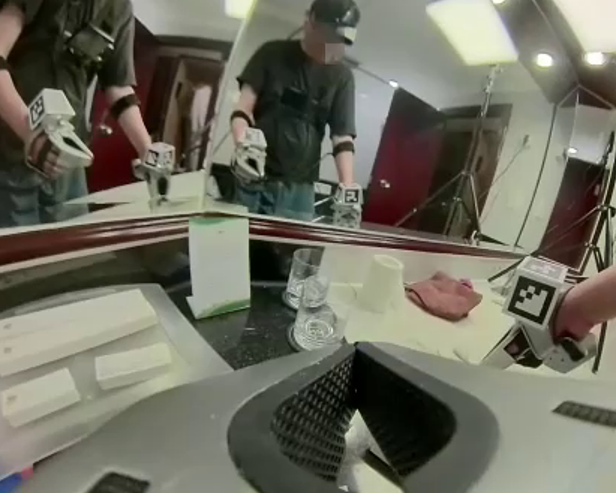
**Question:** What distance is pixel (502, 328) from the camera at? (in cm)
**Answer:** 42.2 cm

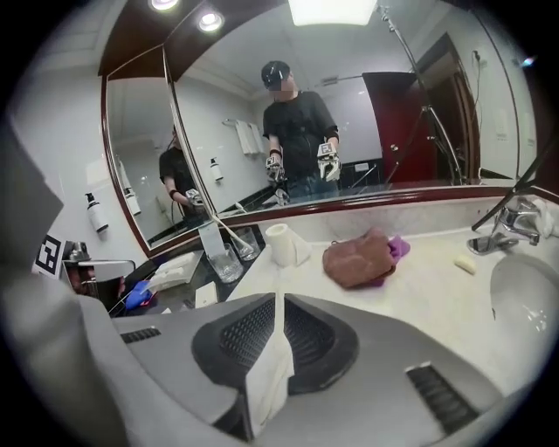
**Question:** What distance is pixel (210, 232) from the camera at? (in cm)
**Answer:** 48.8 cm

